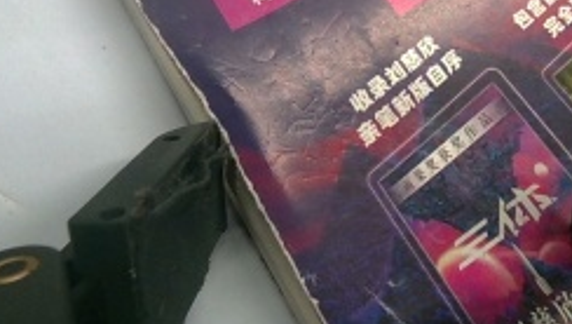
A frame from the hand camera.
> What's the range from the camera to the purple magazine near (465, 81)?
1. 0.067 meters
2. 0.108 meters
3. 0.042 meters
2
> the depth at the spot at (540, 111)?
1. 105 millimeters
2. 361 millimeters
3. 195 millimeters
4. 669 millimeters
1
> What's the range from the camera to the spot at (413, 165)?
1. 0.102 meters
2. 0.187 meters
1
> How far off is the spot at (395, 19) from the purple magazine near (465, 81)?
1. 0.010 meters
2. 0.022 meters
2
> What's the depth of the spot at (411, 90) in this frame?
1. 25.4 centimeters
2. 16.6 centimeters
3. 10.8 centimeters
3
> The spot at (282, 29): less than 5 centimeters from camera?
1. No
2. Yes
1
